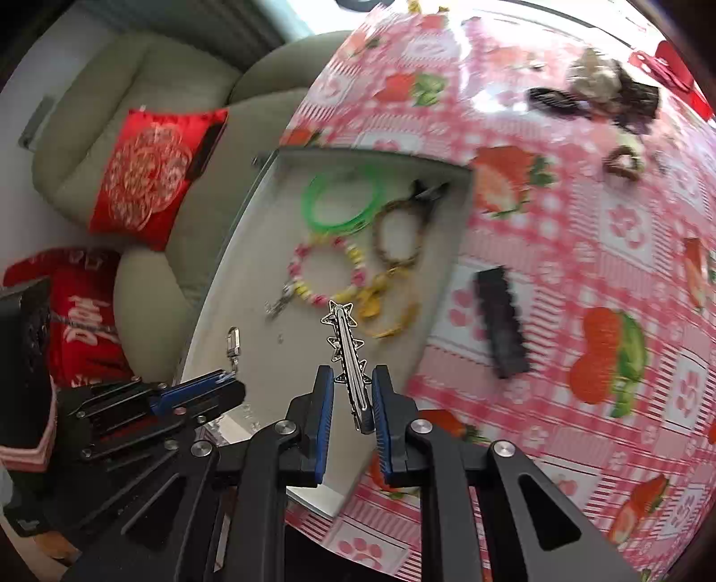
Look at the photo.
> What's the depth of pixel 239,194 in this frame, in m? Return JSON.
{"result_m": 0.455}
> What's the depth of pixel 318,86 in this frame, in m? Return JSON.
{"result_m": 0.293}
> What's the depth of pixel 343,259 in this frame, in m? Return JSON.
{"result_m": 0.232}
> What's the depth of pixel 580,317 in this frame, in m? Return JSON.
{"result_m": 0.157}
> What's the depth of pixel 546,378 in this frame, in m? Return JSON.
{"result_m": 0.160}
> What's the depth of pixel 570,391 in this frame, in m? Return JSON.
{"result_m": 0.150}
